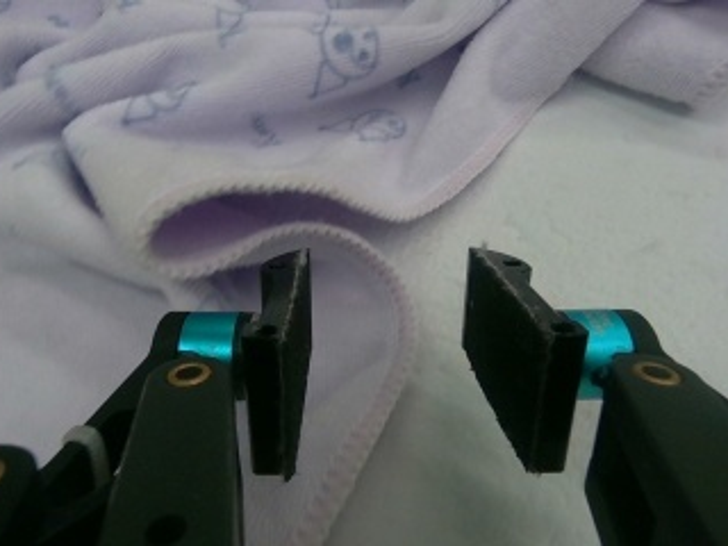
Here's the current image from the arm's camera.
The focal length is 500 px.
Is the cloth @ 199,137 nearer than 50 millimetres to the camera or not? (yes/no)

No.

Can you see whether the surface at 349,303 or the surface at 585,142 is farther from the camera?

The surface at 585,142.

Need depth of the surface at 381,230 from the camera.

Around 131 millimetres.

Can you estimate how far the surface at 585,87 is from the cloth @ 199,137?

Around 128 millimetres.

Out of the surface at 585,87 and the surface at 64,265, which is closer in?

The surface at 64,265.

Where along the depth axis is the surface at 487,98, counting from the camera?

Around 156 millimetres.

